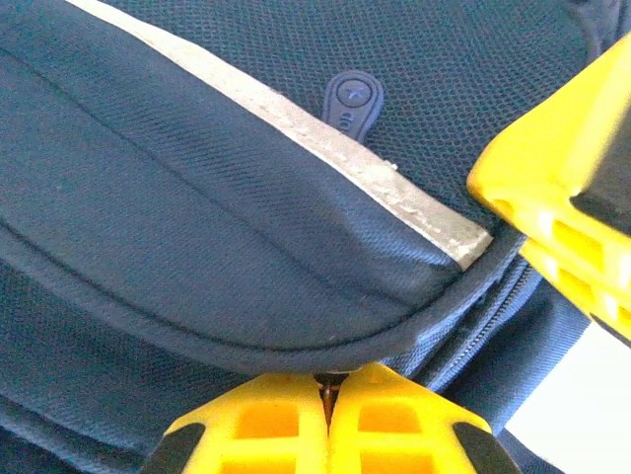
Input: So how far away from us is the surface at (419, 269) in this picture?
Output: 0.079m
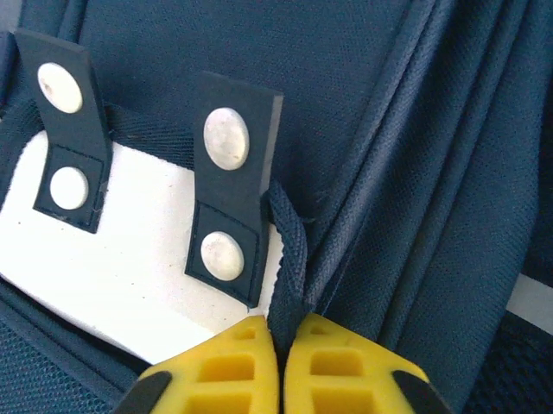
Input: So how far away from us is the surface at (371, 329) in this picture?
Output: 0.091m
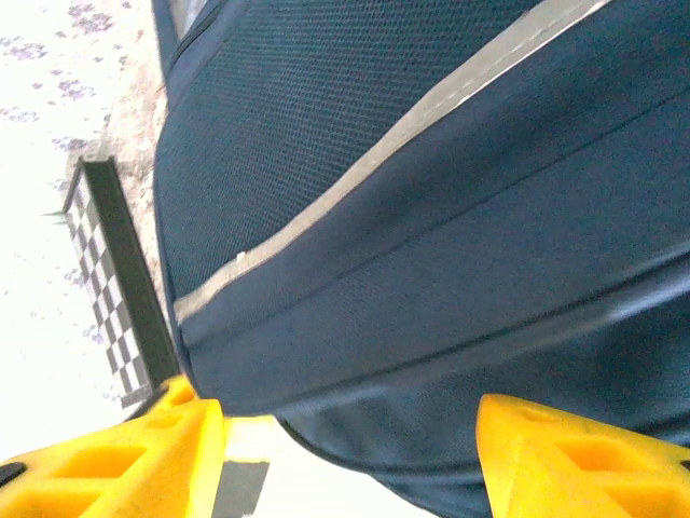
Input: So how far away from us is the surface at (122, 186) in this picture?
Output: 0.612m
